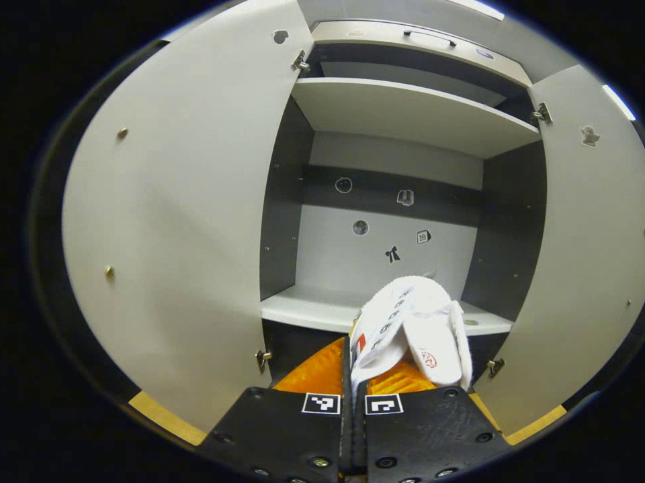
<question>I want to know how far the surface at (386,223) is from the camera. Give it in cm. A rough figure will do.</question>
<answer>~54cm</answer>
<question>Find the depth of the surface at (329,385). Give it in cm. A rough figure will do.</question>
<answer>~8cm</answer>
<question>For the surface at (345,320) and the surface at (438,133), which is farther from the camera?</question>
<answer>the surface at (438,133)</answer>
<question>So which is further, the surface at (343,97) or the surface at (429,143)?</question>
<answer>the surface at (429,143)</answer>
